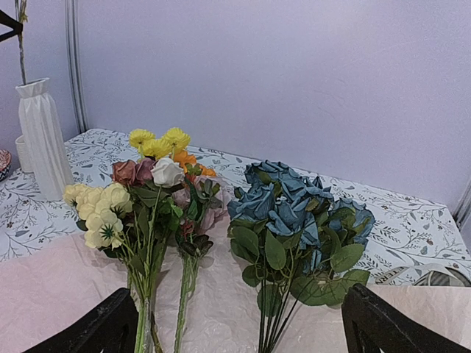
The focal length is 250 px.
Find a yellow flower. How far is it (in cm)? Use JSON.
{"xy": [179, 140], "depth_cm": 52.3}
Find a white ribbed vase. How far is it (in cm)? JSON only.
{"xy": [38, 113], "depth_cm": 33.5}
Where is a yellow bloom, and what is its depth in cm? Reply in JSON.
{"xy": [137, 136], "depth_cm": 44.4}
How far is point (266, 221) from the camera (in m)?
0.324
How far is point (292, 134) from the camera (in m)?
0.552
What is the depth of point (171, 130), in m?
0.523
